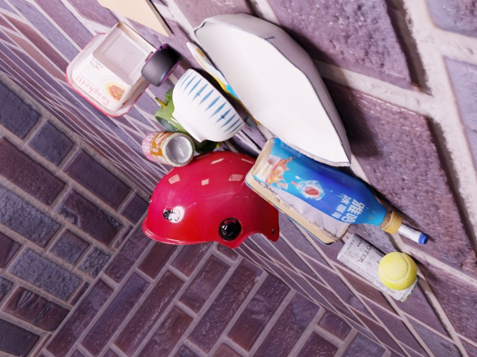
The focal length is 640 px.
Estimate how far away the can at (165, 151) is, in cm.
112.9
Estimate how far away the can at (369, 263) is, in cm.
119.8
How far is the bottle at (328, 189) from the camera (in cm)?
89.7
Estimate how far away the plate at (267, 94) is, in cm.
72.7
